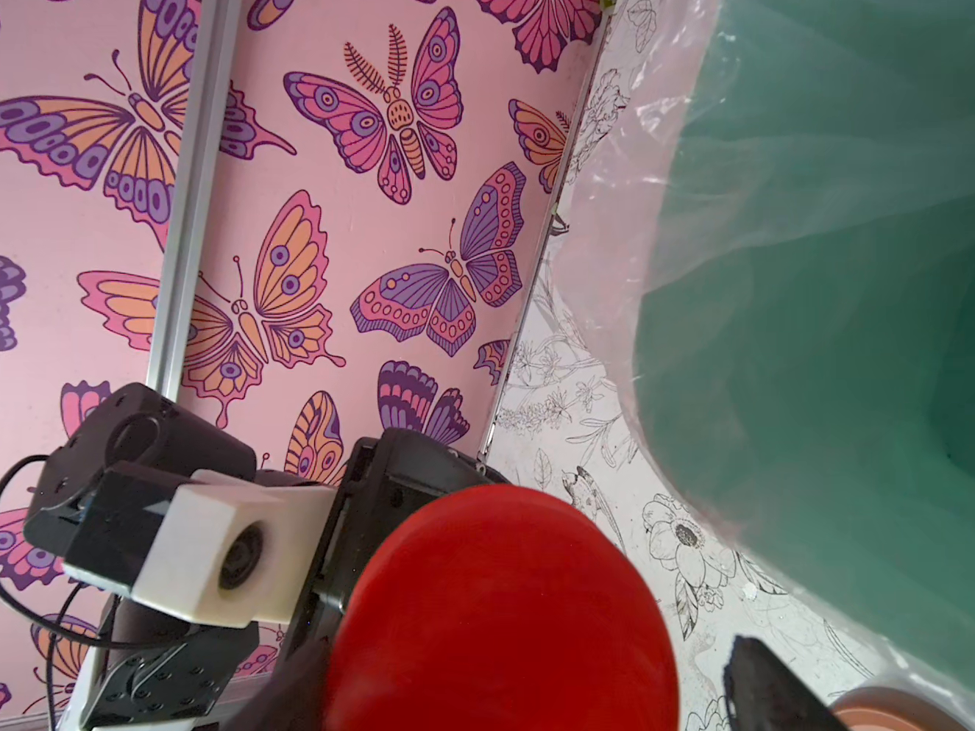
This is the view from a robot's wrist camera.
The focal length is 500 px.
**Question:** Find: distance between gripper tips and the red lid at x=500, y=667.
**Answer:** 13 mm

